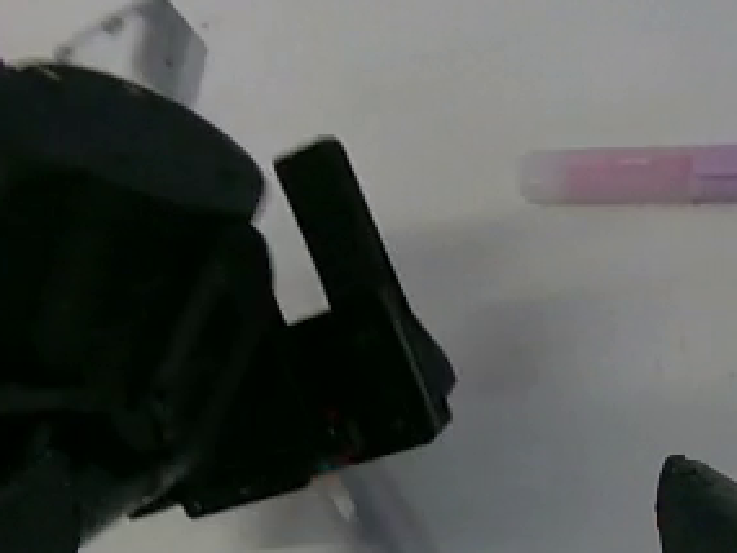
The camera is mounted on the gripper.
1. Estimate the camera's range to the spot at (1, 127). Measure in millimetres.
184 millimetres.
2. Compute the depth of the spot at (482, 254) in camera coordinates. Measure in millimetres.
448 millimetres.
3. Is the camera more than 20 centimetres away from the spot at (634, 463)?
Yes.
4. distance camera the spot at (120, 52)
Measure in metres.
0.302 metres.
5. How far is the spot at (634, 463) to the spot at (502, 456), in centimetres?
5.2 centimetres.
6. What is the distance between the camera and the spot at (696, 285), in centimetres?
41.3 centimetres.
